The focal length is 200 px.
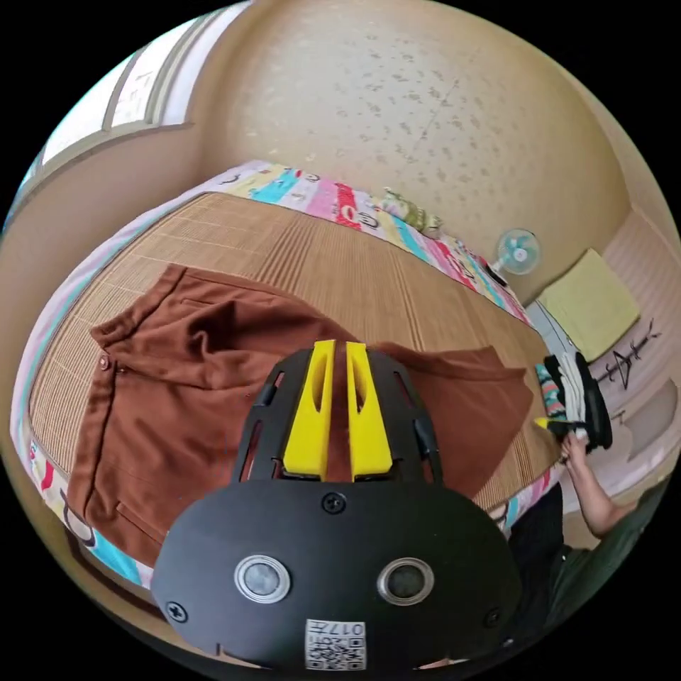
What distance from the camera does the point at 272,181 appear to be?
806 millimetres

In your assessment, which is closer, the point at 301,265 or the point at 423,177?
the point at 301,265

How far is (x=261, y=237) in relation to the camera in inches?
19.34

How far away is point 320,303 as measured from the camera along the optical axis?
1.391ft

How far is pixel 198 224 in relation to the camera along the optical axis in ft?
1.408

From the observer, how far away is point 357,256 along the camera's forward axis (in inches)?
23.77

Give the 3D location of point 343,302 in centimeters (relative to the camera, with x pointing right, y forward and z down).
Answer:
(0.0, 45.2, -10.3)

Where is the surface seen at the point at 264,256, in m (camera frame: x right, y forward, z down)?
(-0.199, 0.449, -0.228)

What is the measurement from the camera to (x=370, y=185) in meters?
1.167

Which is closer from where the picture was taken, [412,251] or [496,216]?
[412,251]

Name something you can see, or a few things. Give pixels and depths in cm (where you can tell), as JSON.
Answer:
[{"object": "brown pants", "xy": [177, 397]}, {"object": "bamboo mat", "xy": [319, 248], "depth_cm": 55.7}, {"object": "small fan", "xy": [518, 252]}]

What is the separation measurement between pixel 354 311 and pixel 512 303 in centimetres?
146.7

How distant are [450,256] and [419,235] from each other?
24.1cm

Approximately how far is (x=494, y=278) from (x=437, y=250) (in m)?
0.733

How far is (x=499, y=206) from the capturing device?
1.087 m

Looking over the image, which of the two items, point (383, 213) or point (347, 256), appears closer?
point (347, 256)

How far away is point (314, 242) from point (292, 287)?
23.8 centimetres

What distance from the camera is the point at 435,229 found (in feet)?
3.895
